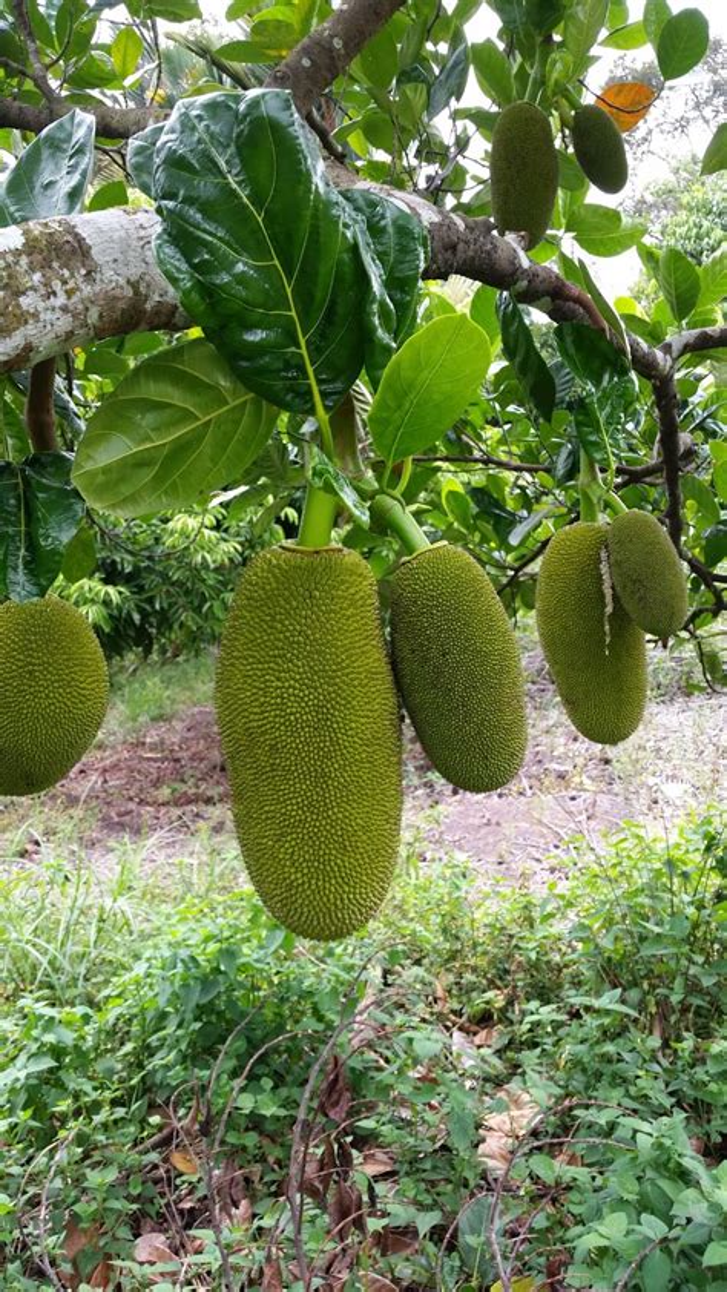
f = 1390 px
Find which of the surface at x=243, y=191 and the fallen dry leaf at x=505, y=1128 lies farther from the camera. fallen dry leaf at x=505, y=1128
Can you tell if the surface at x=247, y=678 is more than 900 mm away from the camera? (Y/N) Y
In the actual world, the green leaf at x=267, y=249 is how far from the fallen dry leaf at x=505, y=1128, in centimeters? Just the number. 201.3
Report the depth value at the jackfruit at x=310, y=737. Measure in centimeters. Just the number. 121.3
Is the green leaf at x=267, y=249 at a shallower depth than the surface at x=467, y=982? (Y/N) Y
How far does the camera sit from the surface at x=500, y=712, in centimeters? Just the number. 132.2
